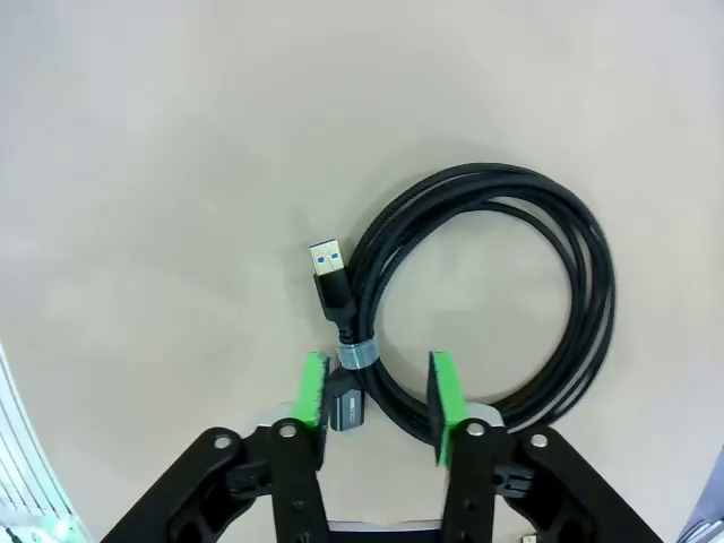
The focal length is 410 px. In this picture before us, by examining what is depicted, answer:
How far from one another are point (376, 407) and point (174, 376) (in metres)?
0.11

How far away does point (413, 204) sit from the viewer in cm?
17.7

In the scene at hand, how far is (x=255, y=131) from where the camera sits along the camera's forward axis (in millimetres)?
171

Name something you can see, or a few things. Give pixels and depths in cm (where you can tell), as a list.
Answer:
- coiled black cable [576,283]
- small grey tie [358,358]
- blue-tipped USB plug [328,272]: 17.2 cm

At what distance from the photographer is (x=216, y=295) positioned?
18.6cm

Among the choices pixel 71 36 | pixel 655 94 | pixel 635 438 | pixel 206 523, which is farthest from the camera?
pixel 635 438

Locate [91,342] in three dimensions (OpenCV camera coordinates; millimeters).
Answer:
(-145, 32, 182)

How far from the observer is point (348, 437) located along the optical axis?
8.37 inches

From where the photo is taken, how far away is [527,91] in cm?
18.0

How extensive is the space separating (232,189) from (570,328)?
0.19 meters

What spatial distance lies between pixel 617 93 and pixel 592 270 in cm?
10.5

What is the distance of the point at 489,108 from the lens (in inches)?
7.11

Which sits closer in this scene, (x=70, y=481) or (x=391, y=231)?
(x=391, y=231)

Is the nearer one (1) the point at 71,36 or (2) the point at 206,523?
(2) the point at 206,523

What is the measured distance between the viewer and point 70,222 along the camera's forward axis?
167mm

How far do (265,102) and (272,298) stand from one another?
0.297ft

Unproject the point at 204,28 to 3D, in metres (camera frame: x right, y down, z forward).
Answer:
(-0.075, -0.117, 0.155)

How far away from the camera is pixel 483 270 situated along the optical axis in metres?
0.20
